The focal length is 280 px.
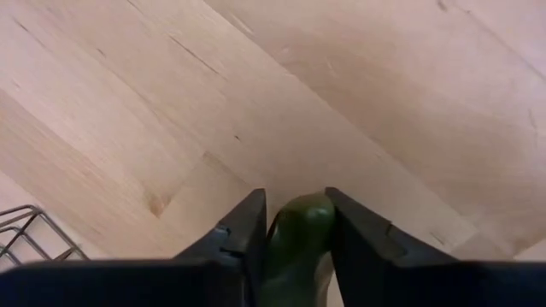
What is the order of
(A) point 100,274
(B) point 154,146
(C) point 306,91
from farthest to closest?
(B) point 154,146
(C) point 306,91
(A) point 100,274

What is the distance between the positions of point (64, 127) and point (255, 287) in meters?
0.124

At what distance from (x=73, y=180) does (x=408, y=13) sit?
0.543ft

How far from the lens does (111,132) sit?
126 millimetres

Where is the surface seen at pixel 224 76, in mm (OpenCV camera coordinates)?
(-18, -29, 104)

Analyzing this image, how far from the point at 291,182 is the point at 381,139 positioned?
37 mm

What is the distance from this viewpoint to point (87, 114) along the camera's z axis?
0.126 metres

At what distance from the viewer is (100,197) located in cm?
14.0

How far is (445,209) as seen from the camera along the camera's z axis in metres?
0.096

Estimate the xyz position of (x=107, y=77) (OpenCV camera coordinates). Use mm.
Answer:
(-71, -32, 118)

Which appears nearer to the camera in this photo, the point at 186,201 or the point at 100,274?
the point at 100,274

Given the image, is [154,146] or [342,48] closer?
[342,48]

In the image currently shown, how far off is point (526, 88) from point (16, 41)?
0.198 meters

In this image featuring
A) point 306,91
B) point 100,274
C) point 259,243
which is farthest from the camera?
point 306,91

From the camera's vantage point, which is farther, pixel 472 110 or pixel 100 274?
pixel 472 110

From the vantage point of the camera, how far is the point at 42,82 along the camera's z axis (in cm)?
12.8

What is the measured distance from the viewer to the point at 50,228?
0.159m

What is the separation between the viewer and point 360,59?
9.0cm

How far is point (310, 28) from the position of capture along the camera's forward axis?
91 mm

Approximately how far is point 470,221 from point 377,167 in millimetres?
37

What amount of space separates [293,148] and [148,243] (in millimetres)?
93

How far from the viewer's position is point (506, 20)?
0.252 ft

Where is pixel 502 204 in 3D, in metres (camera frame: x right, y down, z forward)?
(0.076, 0.017, 0.091)
